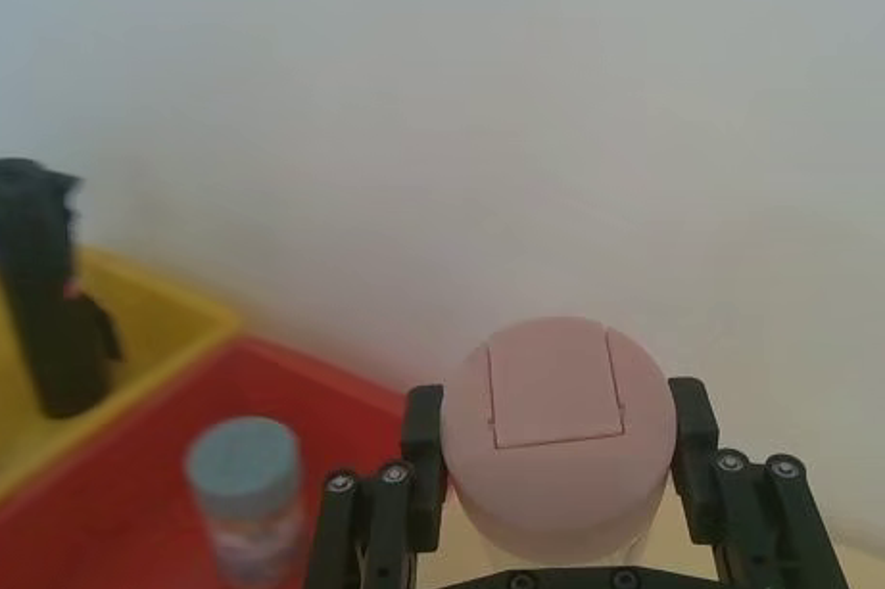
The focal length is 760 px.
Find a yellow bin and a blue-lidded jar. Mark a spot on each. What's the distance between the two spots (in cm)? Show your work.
Yellow bin: at (171, 327), depth ~ 47.9 cm
Blue-lidded jar: at (244, 467), depth ~ 34.7 cm
Gap across the image ~ 11.1 cm
Depth gap = 47.9 - 34.7 = 13.2 cm
Total distance = sqrt(gap across the image**2 + depth gap**2) = sqrt(11.1**2 + 13.2**2) = 17.2 cm
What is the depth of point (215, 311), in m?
0.46
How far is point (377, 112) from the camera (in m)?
0.38
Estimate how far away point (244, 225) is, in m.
0.47
